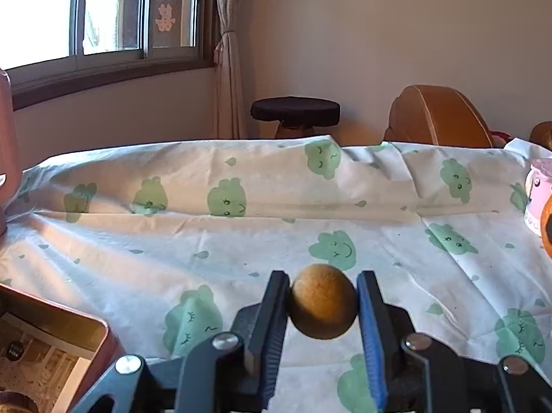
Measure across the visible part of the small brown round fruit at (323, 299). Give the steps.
Actual span ≈ 2.7 cm
Endpoints: (323, 263), (323, 340)
Apparent span = 340 - 263 = 77 px
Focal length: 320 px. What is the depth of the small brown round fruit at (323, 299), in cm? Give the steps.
Depth = focal length × actual span / apparent span = 320 × 2.7 / 77 = 11.2 cm
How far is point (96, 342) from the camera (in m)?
0.148
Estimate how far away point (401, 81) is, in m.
2.300
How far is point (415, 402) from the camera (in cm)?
6.5
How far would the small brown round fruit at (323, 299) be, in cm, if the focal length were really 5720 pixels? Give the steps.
Depth = focal length × actual span / apparent span = 5720 × 2.7 / 77 = 200.6 cm
